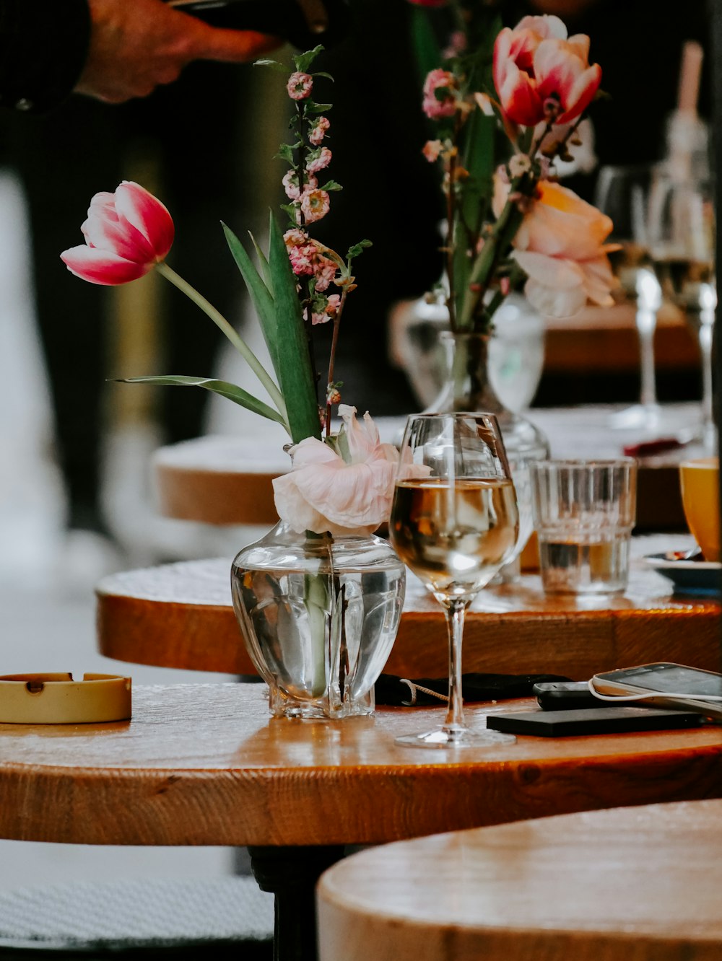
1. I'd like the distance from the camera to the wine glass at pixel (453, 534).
131.9 centimeters.
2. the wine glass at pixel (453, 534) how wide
7.2 centimeters.
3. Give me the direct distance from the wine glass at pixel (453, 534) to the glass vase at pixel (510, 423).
50.1 centimeters.
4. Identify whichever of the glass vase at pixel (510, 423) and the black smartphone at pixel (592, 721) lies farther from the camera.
The glass vase.
